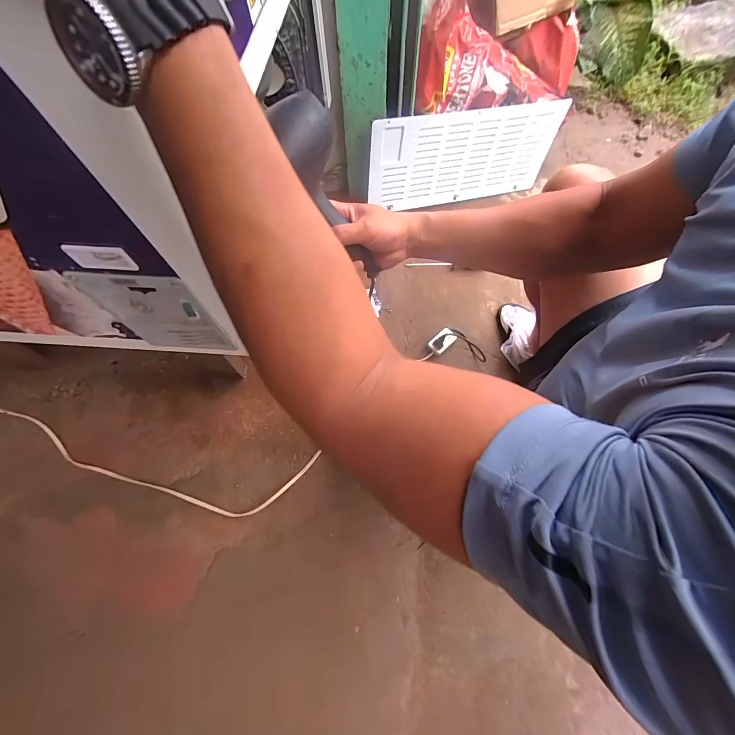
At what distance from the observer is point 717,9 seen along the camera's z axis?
4.559ft

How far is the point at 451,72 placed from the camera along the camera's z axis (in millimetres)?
915

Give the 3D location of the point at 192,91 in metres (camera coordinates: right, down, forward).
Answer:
(-0.081, -0.128, 0.155)

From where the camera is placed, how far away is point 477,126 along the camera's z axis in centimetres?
95.4

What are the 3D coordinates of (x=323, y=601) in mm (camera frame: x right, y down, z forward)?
(-86, 459, 659)

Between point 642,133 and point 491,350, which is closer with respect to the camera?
point 491,350

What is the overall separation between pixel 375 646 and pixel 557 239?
75.8cm

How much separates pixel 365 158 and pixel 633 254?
835 millimetres

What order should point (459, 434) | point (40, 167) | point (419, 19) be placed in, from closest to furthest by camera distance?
point (459, 434), point (40, 167), point (419, 19)

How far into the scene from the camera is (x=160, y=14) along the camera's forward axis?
14.2 centimetres

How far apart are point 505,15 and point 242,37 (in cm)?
104.0

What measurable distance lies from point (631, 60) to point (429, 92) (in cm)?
109.1

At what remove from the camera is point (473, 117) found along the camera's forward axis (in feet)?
3.060

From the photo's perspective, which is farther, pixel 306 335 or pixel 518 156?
pixel 518 156

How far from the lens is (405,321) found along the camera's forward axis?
963mm

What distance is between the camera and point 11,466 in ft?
2.798

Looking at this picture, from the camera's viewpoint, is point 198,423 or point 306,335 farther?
point 198,423

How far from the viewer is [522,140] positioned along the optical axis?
1.032 metres

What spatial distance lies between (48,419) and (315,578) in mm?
730

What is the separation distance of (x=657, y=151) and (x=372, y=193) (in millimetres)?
1162

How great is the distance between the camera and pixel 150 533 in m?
0.744

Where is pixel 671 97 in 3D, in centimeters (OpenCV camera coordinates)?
(123.3, -109.3, 135.4)

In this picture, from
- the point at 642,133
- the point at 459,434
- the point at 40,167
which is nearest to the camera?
the point at 459,434
